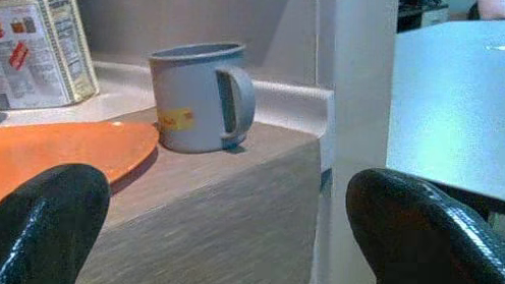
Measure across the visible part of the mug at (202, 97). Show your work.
Actual size ~ 7.8 cm
Endpoints: (157, 104), (253, 90)
Apparent size = sqrt((253 - 157)**2 + (104 - 90)**2) = 97 px
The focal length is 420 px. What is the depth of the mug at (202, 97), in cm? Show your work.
Distance = focal length * actual size / apparent size = 420 * 7.8 / 97 = 33.8 cm
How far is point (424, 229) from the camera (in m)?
0.073
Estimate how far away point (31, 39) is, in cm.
51.8
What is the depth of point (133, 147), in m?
0.321
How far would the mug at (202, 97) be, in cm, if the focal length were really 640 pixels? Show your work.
Distance = focal length * actual size / apparent size = 640 * 7.8 / 97 = 51.5 cm
